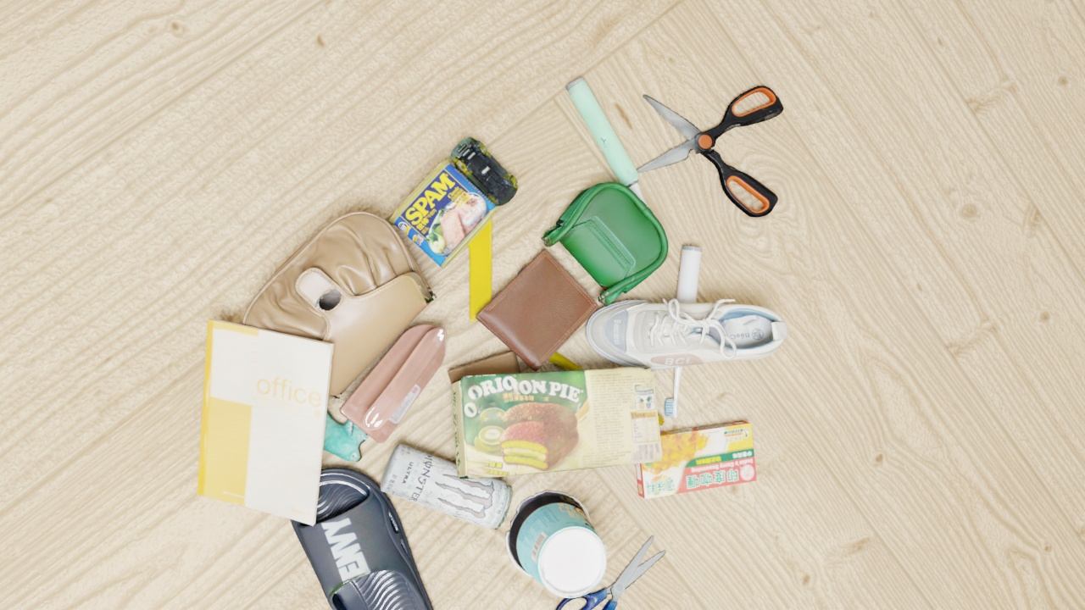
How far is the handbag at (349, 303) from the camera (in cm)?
86.5
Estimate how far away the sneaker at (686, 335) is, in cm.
93.8
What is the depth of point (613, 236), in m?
0.920
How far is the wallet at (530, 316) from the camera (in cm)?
94.4
